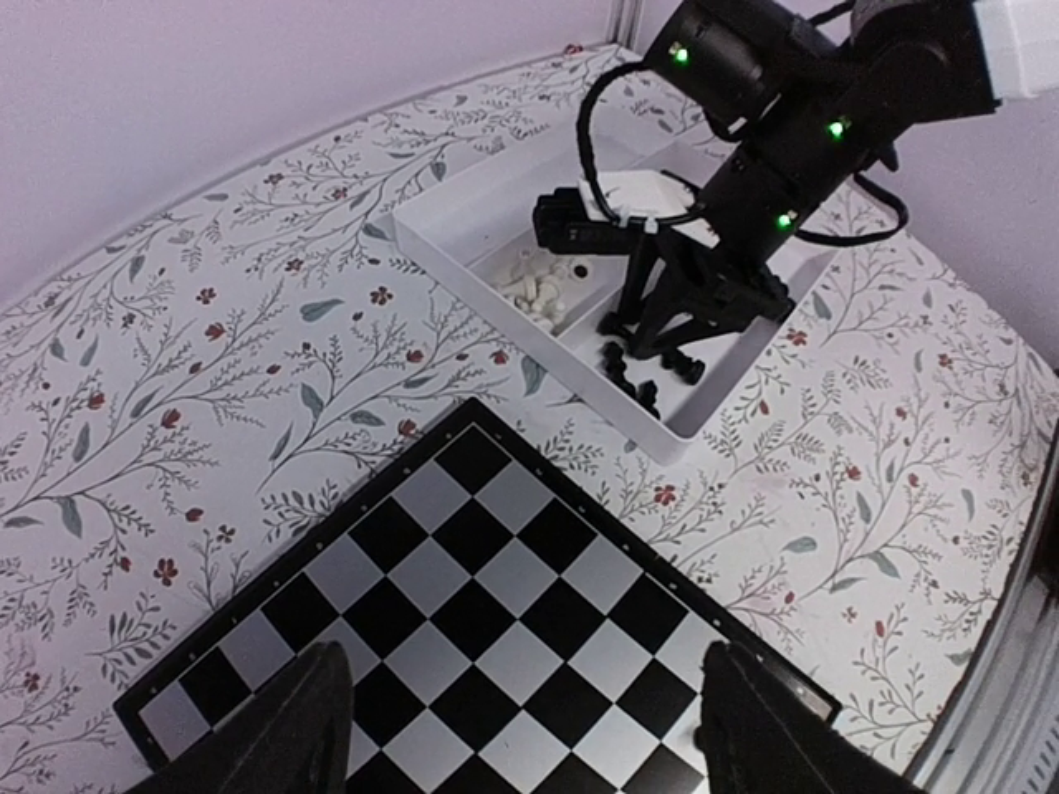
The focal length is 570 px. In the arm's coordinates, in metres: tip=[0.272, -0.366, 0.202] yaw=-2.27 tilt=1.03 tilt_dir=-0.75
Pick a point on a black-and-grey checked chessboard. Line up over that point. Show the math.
Black-and-grey checked chessboard: at (523, 644)
Where the gripper would land: (494, 701)
Error right in the image ≈ 0.014 m
Error up in the image ≈ 0.029 m
Image right, in the arm's axes = (cos(yaw), sin(yaw)) = (cos(-2.27), sin(-2.27)) = (-0.644, -0.765)
Image up, in the arm's axes = (-sin(yaw), cos(yaw)) = (0.765, -0.644)
Move = error right · image right + error up · image up = 0.014 · (-0.644, -0.765) + 0.029 · (0.765, -0.644) = (0.013, -0.029) m
Goal = tip + move = (0.272, -0.366) + (0.013, -0.029) = (0.285, -0.395) m
Distance to move = √(0.013² + (-0.029)²) = 0.032 m
Already lined up (within 0.02 m)? 0.032 ≥ 0.02, so no
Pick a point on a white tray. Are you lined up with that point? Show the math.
White tray: at (465, 230)
Where the gripper would land: (494, 701)
Error right in the image ≈ -0.031 m
Error up in the image ≈ 0.329 m
Image right, in the arm's axes = (cos(yaw), sin(yaw)) = (cos(-2.27), sin(-2.27)) = (-0.644, -0.765)
Image up, in the arm's axes = (-sin(yaw), cos(yaw)) = (0.765, -0.644)
Move = error right · image right + error up · image up = -0.031 · (-0.644, -0.765) + 0.329 · (0.765, -0.644) = (0.272, -0.188) m
Goal = tip + move = (0.272, -0.366) + (0.272, -0.188) = (0.544, -0.554) m
Distance to move = √(0.272² + (-0.188)²) = 0.331 m
Lined up (within 0.02 m)? 0.331 ≥ 0.02, so no
